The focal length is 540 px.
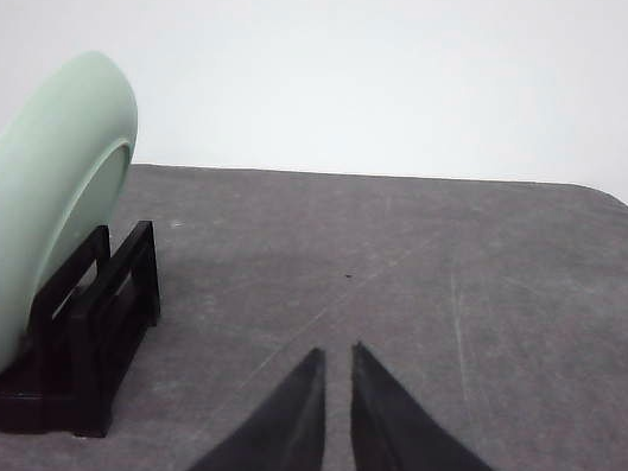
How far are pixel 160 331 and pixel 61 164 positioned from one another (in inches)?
7.05

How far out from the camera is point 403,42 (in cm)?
69.4

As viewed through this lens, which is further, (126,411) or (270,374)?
(270,374)

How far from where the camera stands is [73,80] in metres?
0.260

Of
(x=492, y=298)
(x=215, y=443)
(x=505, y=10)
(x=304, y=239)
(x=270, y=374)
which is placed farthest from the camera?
(x=505, y=10)

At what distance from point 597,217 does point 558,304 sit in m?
0.252

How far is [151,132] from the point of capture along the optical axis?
732 mm

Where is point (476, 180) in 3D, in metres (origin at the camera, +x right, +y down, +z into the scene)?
(0.235, -0.079, 0.765)

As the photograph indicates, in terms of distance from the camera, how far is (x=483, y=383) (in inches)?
14.02

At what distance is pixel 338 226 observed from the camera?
1.927 feet

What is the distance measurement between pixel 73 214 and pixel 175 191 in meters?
0.385

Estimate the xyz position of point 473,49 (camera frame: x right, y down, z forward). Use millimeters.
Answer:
(208, -244, 697)

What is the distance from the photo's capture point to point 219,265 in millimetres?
494

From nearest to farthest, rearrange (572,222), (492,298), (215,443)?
(215,443)
(492,298)
(572,222)

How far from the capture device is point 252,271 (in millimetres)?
487

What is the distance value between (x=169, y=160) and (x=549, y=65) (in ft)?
1.728

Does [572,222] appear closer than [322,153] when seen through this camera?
Yes

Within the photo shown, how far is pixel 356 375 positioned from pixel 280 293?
1.139 feet

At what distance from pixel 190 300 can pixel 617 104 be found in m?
0.632

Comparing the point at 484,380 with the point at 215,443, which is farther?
the point at 484,380

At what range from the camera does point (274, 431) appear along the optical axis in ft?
0.282

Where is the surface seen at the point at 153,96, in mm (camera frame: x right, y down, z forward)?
(-209, -182, 715)

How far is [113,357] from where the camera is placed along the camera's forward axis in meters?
0.324
